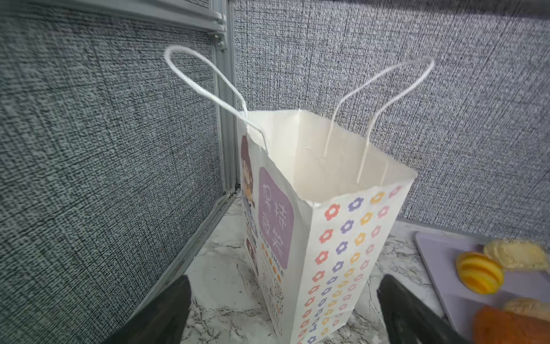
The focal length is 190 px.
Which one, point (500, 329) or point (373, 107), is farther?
point (373, 107)

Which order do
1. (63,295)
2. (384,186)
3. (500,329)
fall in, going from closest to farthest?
(384,186) < (63,295) < (500,329)

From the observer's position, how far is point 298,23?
42.2 cm

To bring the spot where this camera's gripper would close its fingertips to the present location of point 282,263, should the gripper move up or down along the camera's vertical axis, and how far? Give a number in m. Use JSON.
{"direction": "down", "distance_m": 0.031}

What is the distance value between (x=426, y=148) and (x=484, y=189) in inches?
7.31

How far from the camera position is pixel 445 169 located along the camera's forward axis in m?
0.50

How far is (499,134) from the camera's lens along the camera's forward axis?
0.44 m

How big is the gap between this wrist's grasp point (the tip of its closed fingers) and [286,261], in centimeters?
9.0

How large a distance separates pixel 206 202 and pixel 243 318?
309mm

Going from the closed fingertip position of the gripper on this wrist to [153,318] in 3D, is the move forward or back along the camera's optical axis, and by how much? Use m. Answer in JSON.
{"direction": "back", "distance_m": 0.026}

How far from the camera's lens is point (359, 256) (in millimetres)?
194

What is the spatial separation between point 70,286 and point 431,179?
0.74 m

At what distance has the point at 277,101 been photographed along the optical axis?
20.24 inches

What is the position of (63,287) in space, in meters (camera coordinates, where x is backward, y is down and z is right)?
(-0.235, 0.128, -0.268)

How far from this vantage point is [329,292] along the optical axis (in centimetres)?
20.6

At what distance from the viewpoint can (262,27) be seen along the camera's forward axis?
43.8cm

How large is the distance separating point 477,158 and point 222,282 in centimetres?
63.9

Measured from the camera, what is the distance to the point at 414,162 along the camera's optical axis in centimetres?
51.1

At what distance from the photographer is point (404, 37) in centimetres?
39.9

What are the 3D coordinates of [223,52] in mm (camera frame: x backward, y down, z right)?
(-465, -279, -141)

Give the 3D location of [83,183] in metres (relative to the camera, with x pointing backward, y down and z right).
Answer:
(-0.243, 0.009, -0.253)

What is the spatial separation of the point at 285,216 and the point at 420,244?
1.468 feet

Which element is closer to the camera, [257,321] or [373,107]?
[257,321]

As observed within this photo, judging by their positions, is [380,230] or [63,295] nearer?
[380,230]

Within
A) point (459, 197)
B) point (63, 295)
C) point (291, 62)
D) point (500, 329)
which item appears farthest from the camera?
point (459, 197)

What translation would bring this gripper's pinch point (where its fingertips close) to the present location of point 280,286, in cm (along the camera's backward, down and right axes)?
(-11.9, 6.4, -0.1)

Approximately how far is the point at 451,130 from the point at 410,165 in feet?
0.37
